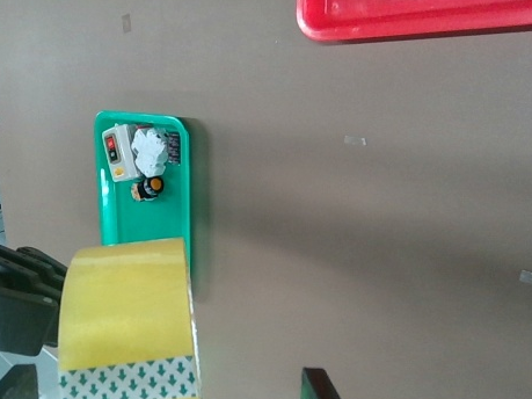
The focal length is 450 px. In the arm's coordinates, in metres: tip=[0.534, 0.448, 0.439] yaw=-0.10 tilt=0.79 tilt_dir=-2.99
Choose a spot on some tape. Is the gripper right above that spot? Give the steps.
Tape: pixel (133, 362)
Spot straight below the gripper: (173, 377)
Error right in the picture ≈ -0.013 m
Error up in the picture ≈ 0.005 m
Picture right, in the arm's axes = (cos(yaw), sin(yaw)) = (cos(-0.10), sin(-0.10)) = (0.995, -0.100)
Picture up, in the arm's axes = (-sin(yaw), cos(yaw)) = (0.100, 0.995)
Move = error right · picture right + error up · picture up = -0.013 · (0.995, -0.100) + 0.005 · (0.100, 0.995) = (-0.012, 0.006) m
Target = tip + move = (0.534, 0.448) + (-0.012, 0.006) = (0.522, 0.454) m
Distance to move = √((-0.012)² + 0.006²) = 0.013 m
Lined up (within 0.02 m)? 0.013 < 0.02, so yes
